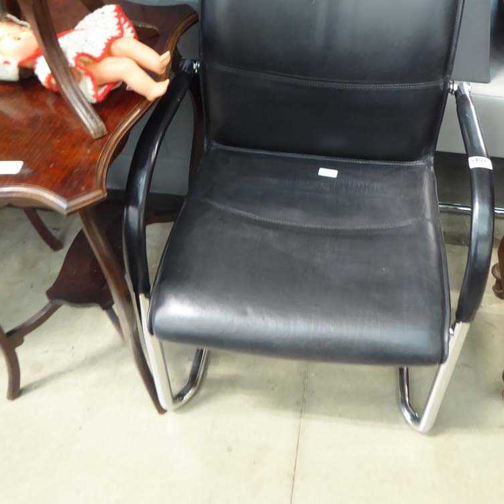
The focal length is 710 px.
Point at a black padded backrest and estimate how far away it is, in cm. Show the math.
Location: (326, 47)
Edges: (203, 35), (451, 57)
Size in the image = sqrt((451 - 203)^2 + (57 - 35)^2) = 249 px
Actual size ≈ 43.9 cm
Distance from the camera = focal length * actual size / size in the image = 710 * 43.9 / 249 = 125.2 cm
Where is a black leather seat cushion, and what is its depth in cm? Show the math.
Location: (306, 260)
Edges: (164, 255), (446, 270)
Size in the image = sqrt((446 - 164)^2 + (270 - 255)^2) = 282 px
Actual size ≈ 46.6 cm
Distance from the camera = focal length * actual size / size in the image = 710 * 46.6 / 282 = 117.3 cm
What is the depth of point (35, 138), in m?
1.025
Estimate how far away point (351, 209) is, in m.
1.293
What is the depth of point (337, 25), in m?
1.237
